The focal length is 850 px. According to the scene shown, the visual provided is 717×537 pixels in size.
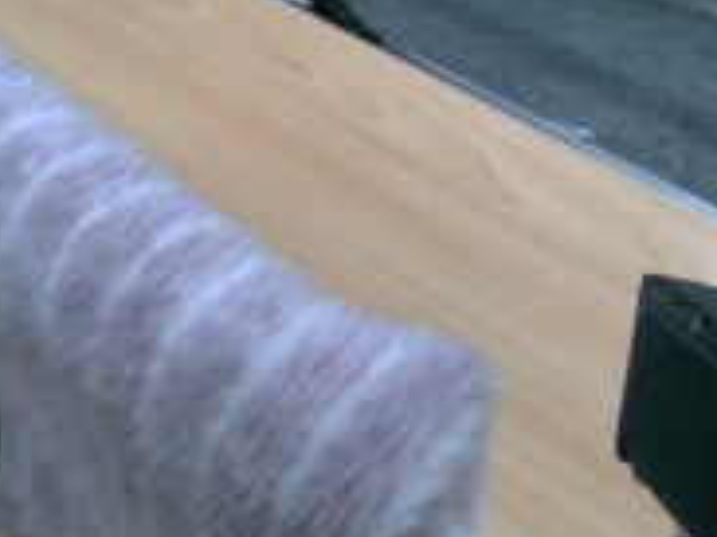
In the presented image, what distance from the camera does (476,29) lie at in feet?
4.992

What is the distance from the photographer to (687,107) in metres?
1.394

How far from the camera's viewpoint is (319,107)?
0.439 metres

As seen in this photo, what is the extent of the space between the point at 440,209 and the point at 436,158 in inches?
1.29

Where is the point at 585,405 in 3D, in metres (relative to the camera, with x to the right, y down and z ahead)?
(0.084, 0.052, 0.336)

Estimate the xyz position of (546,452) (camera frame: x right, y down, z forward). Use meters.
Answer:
(0.067, 0.067, 0.323)

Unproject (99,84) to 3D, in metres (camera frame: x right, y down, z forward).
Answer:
(-0.141, -0.100, 0.450)

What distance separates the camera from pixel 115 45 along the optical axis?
471mm

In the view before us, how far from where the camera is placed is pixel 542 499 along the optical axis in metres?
0.311

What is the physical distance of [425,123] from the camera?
433 millimetres

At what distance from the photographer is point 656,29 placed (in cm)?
151.3

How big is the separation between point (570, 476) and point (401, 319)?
8.8 cm

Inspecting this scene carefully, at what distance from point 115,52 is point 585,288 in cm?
28.1

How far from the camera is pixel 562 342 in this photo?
354 mm

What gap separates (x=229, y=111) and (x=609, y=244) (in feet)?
0.637

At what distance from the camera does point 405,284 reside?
370 millimetres

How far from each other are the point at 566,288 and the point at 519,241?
0.030 m

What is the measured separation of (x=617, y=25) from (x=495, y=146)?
3.963ft
